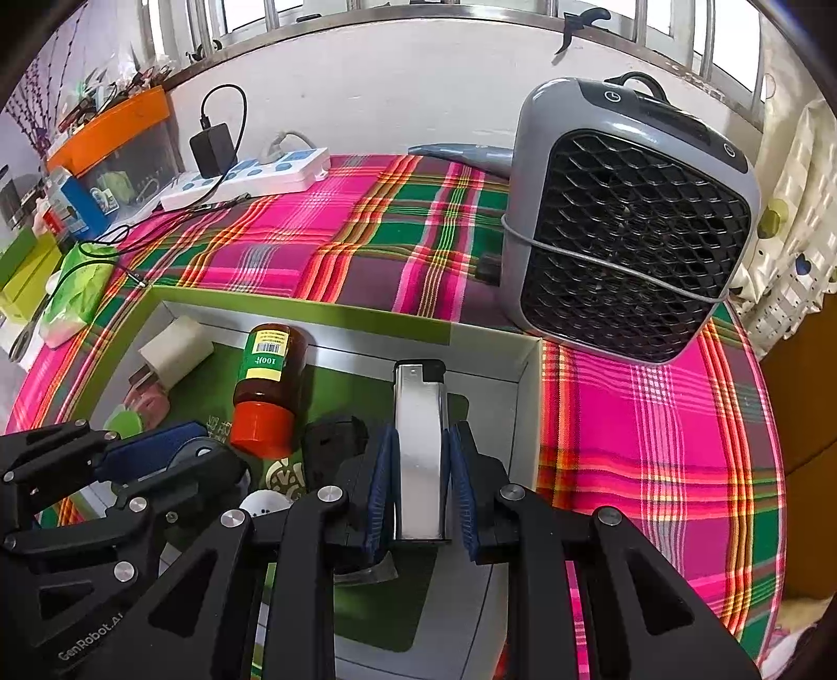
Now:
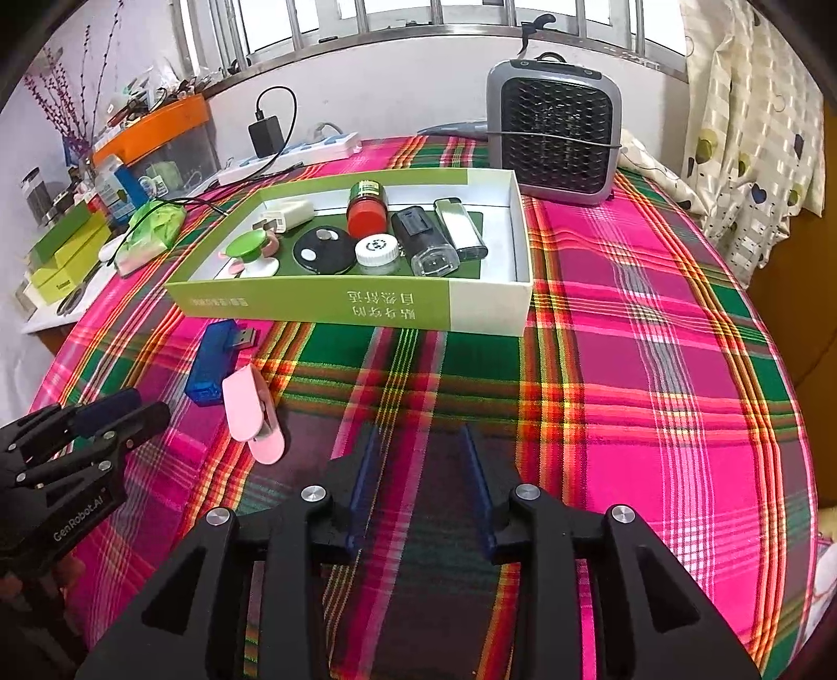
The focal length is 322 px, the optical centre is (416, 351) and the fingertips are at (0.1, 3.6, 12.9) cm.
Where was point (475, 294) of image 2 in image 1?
out of view
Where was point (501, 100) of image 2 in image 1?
[548, 172]
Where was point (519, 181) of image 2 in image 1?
[545, 329]
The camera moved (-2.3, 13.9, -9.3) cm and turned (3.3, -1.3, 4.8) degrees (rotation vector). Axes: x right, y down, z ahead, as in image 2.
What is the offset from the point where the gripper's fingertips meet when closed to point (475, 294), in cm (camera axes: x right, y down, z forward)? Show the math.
Match in image 1: out of view, so can't triangulate
Depth by eye ≈ 14.0 cm
Right of the camera = (x - centre x) · depth / focal length = (475 - 416) · 14.0 / 322 = 2.6 cm
Down from the camera = (y - centre y) · depth / focal length = (294 - 351) · 14.0 / 322 = -2.5 cm
From the fingertips = (right, down, depth) - fingertips = (2.6, -2.5, 14.0) - (0.1, 3.6, 12.9) = (2.5, -6.1, 1.1) cm
Would the fingertips close on that exact spot? no
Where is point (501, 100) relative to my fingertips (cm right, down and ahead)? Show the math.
Match in image 1: (548, 172)
Lens distortion: too large to triangulate
Depth by eye ≈ 19.4 cm
Right of the camera ≈ 6.8 cm
Down from the camera ≈ -20.1 cm
From the fingertips = (right, down, depth) - fingertips = (6.8, -20.1, 19.4) - (0.1, 3.6, 12.9) = (6.7, -23.7, 6.5) cm
Would the fingertips close on that exact spot? no
